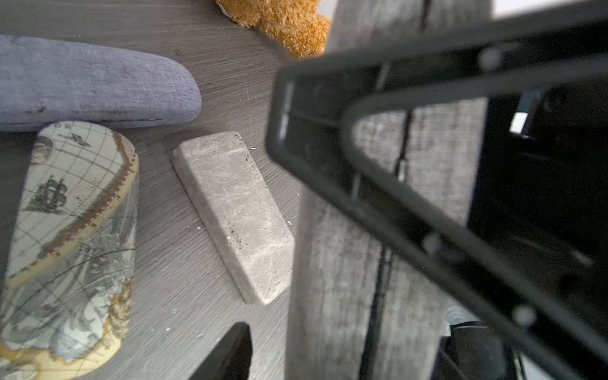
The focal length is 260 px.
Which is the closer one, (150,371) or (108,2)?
(150,371)

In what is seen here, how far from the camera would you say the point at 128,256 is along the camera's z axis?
18.8 cm

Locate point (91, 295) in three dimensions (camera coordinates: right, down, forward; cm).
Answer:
(-12.8, 6.0, 16.7)

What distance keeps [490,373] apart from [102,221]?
1.291ft

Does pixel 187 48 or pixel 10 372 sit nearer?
pixel 10 372

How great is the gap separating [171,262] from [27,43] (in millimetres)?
173

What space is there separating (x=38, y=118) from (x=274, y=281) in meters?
0.206

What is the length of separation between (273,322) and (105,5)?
1.131 ft

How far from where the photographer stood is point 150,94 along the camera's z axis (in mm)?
235

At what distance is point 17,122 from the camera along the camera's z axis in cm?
17.7

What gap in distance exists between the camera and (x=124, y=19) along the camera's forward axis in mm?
282

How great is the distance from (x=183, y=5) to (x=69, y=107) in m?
0.218

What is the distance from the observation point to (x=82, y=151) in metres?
0.188

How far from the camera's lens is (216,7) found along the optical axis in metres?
0.377

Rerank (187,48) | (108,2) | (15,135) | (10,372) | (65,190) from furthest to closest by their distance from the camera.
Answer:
(187,48) → (108,2) → (15,135) → (65,190) → (10,372)

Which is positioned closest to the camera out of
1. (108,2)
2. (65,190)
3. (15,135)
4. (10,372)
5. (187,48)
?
(10,372)

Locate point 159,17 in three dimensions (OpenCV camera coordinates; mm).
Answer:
(-164, -185, 311)

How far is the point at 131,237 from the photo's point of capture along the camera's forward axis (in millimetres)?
193

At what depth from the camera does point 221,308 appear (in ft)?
0.813

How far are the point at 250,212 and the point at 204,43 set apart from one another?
0.740 feet

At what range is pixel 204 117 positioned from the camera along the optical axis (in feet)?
1.000

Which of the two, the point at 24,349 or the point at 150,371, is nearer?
the point at 24,349

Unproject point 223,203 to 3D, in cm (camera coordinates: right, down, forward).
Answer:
(-7.3, 1.1, 24.6)
